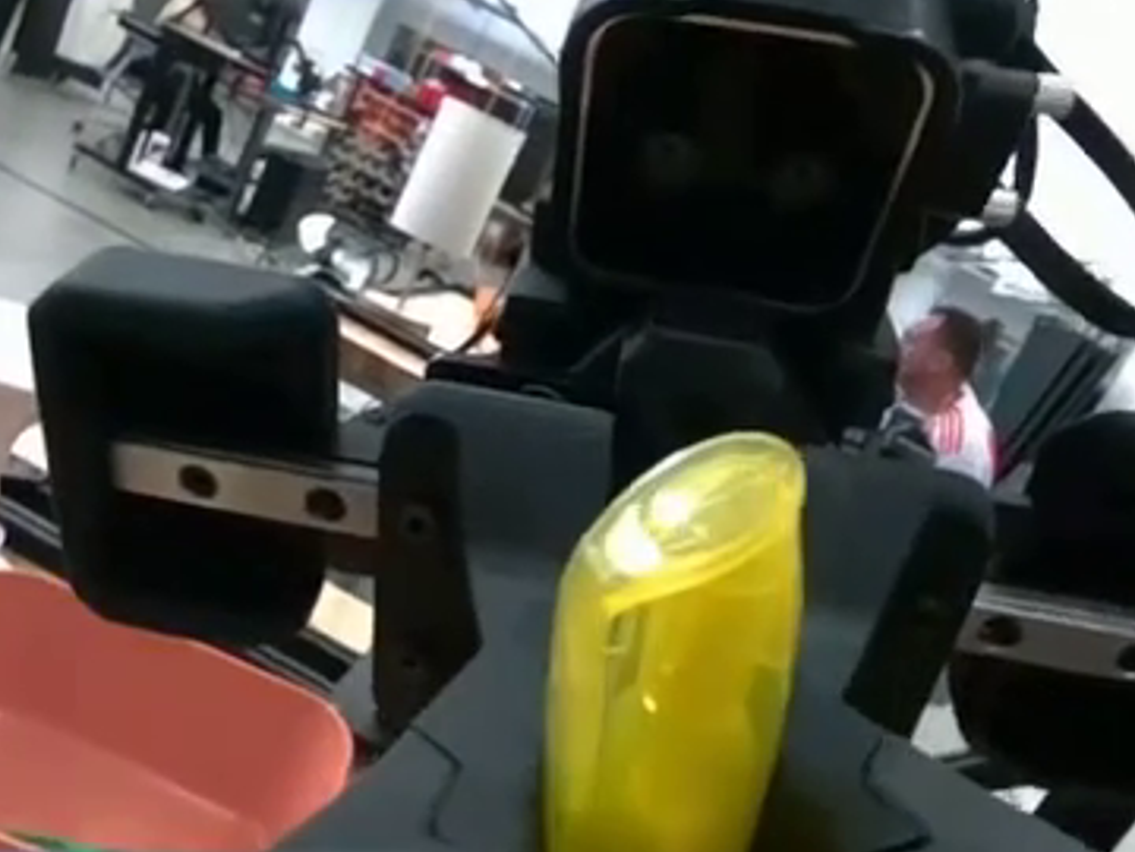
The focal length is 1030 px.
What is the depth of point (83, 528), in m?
0.163
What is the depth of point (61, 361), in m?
0.148
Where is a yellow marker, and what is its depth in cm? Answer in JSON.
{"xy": [673, 689], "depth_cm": 6.6}
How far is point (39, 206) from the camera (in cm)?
471.8
